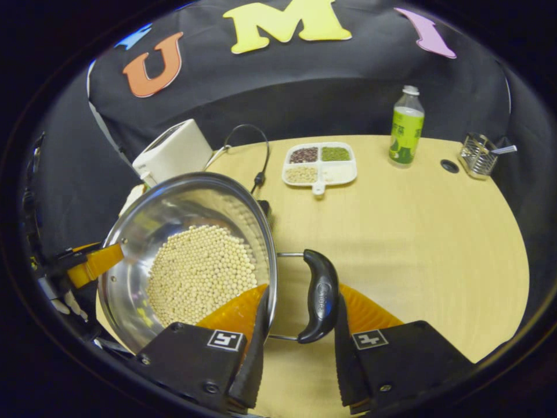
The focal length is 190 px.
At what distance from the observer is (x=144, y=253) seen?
221 mm

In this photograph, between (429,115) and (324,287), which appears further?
(429,115)

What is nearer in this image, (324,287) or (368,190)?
(324,287)

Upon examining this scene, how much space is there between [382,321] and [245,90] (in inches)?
25.38

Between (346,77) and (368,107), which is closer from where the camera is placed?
(346,77)

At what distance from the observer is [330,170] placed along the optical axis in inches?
14.47

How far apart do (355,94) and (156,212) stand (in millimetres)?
601

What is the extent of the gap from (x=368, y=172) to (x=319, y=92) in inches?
12.91

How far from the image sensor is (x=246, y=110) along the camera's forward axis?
51.6cm

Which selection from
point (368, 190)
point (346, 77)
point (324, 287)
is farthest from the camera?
point (346, 77)

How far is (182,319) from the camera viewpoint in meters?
0.16

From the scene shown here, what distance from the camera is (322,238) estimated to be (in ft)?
0.95

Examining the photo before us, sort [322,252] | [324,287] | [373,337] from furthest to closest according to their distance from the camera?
[322,252], [324,287], [373,337]

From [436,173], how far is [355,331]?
434 mm

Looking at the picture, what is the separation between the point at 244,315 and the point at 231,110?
62.7 cm

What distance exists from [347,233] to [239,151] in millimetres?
417

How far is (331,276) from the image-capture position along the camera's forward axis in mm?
114

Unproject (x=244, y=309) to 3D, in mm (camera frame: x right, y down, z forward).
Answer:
(-23, 71, 99)

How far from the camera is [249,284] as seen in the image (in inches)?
6.97

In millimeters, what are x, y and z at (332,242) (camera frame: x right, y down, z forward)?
(86, 61, 280)

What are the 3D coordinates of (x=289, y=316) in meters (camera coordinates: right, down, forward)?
(0.011, 0.166, 0.215)

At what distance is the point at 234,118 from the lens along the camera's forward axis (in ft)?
1.78

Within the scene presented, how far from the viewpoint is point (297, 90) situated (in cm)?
44.7
